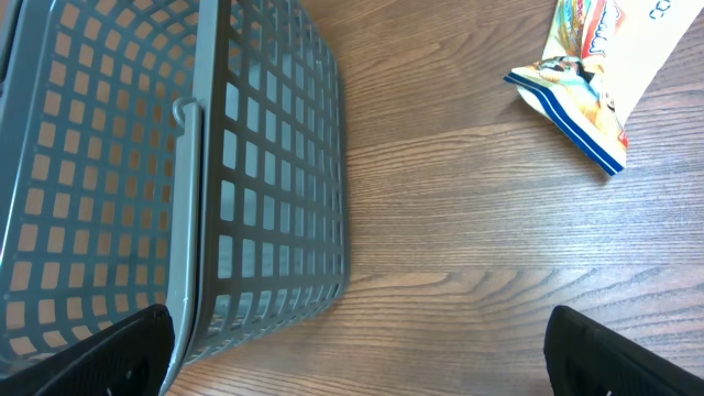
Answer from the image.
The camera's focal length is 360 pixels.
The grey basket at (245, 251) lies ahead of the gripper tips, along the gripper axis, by 132 millimeters.
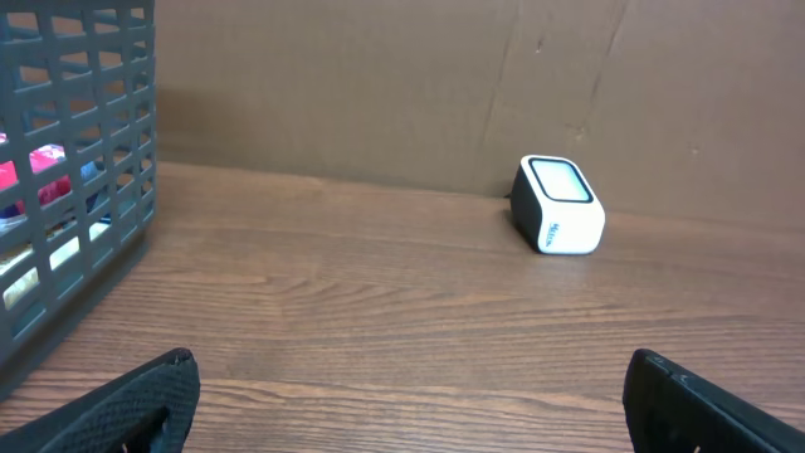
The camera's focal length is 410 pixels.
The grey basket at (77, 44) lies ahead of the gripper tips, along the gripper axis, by 206 millimeters.
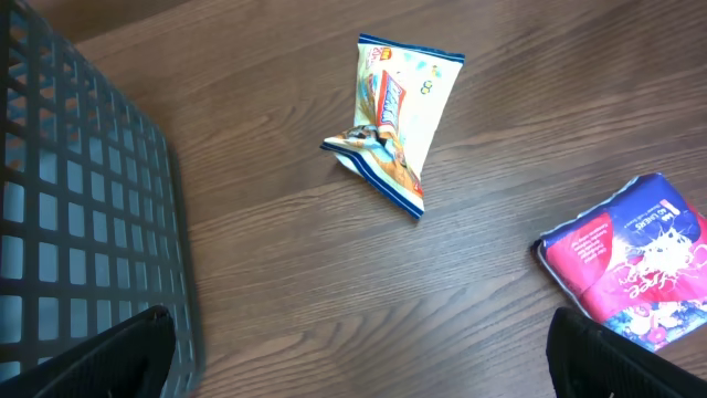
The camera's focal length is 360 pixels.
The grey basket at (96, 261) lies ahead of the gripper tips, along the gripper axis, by 152 millimeters.
